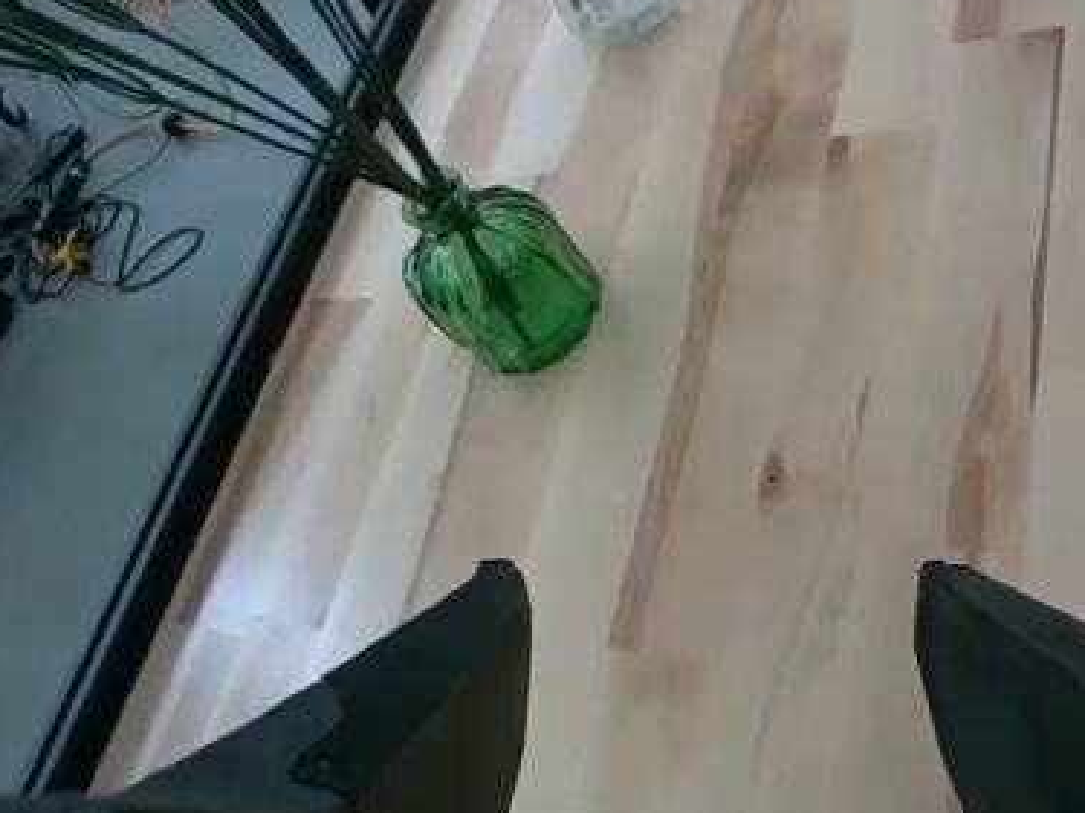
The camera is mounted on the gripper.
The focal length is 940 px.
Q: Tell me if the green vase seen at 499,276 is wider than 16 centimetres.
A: No.
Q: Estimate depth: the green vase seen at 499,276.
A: Approximately 14.5 inches.
